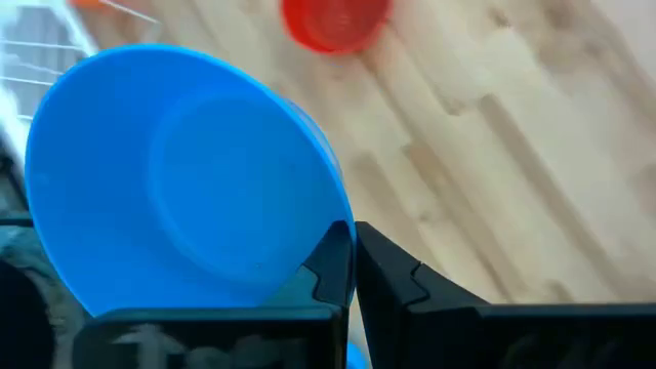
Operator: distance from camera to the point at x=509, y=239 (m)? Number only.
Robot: 0.325
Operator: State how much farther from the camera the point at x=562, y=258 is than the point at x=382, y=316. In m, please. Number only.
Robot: 0.234
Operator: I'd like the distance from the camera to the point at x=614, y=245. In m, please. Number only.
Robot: 0.296
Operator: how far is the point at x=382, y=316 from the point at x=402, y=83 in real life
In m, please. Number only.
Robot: 0.308
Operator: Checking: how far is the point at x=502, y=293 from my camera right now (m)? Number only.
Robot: 0.331
